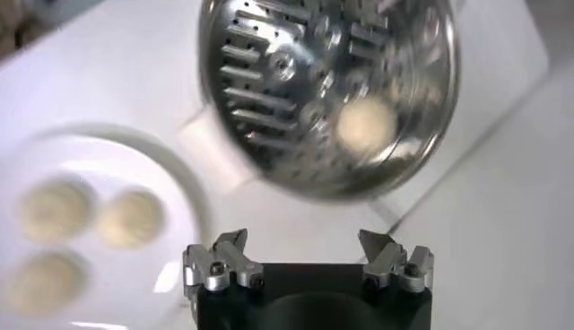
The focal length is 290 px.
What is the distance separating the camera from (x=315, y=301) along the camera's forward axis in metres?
0.131

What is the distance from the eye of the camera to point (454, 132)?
0.616 m

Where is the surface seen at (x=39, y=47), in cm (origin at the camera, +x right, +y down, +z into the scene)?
(-34.8, -16.4, 40.5)

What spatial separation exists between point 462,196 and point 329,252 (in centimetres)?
31.7

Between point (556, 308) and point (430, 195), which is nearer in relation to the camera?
point (430, 195)

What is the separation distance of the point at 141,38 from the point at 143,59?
32 mm

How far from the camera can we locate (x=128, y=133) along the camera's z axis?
44.1 cm

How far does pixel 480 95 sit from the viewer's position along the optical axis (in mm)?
629

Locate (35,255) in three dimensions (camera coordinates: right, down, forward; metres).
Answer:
(-0.361, 0.126, 0.412)

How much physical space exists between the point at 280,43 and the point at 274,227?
0.996ft

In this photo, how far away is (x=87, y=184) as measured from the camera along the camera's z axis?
0.424 metres

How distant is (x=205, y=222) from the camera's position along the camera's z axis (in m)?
0.483

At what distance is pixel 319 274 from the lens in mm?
153

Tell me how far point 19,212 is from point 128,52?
0.890ft

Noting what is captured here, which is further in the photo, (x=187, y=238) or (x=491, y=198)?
(x=491, y=198)

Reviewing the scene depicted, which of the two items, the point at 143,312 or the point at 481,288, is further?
the point at 481,288

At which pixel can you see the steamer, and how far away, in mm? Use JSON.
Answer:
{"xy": [269, 81], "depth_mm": 348}

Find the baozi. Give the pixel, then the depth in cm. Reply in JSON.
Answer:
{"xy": [363, 126], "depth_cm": 34.8}

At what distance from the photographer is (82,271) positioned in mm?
431
